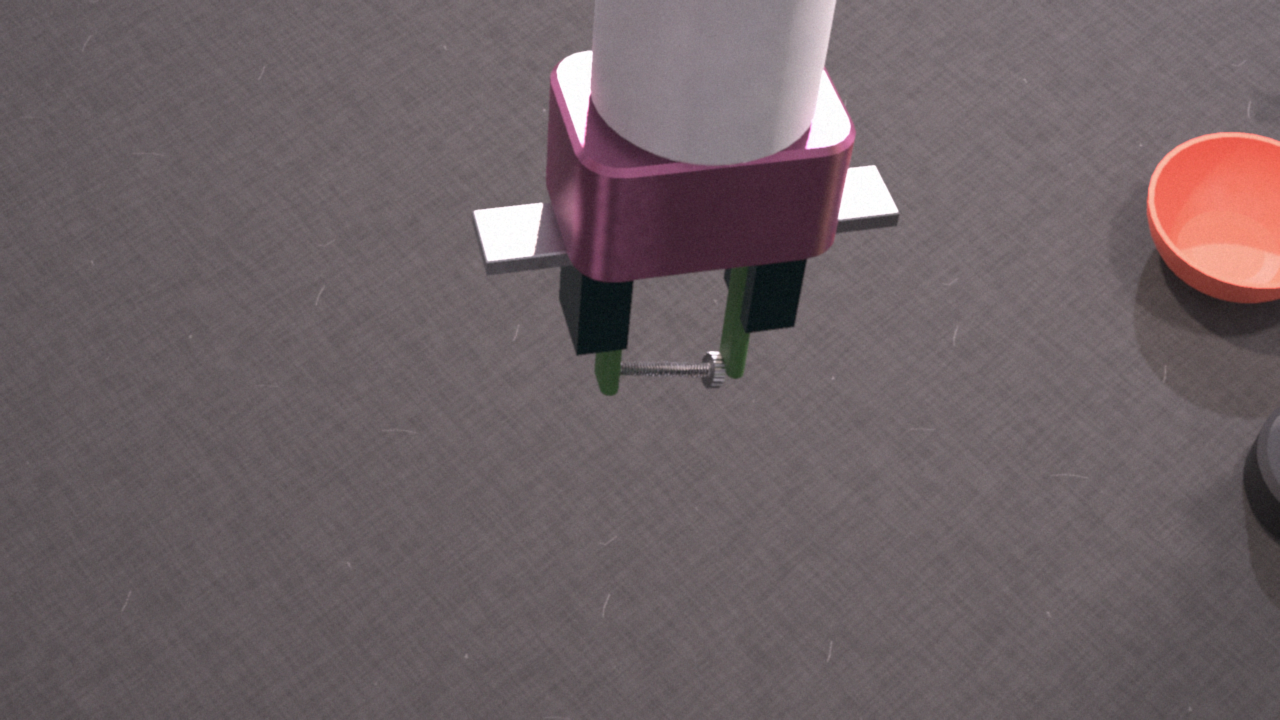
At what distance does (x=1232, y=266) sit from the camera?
104.4cm

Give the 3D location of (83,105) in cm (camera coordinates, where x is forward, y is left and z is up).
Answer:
(112.0, 34.1, 15.6)

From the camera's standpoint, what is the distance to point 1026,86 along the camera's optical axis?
1.124 meters

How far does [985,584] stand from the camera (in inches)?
37.04

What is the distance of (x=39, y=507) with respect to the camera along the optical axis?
0.969m

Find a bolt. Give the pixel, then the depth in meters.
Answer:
[705, 370], 0.595 meters

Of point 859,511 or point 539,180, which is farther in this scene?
point 539,180

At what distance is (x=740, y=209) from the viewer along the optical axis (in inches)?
20.01

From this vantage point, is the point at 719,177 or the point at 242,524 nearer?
the point at 719,177

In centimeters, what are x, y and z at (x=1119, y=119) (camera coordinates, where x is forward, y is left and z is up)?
(110.9, -29.0, 14.6)

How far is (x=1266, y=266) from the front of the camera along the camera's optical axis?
104.4cm

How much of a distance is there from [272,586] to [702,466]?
0.233 m

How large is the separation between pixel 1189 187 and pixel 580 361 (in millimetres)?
367

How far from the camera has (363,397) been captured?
1005 millimetres

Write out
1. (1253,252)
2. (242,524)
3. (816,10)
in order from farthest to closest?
(1253,252), (242,524), (816,10)

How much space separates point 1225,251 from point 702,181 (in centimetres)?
63.8

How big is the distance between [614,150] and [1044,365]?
571mm

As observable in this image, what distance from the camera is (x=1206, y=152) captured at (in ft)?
3.446
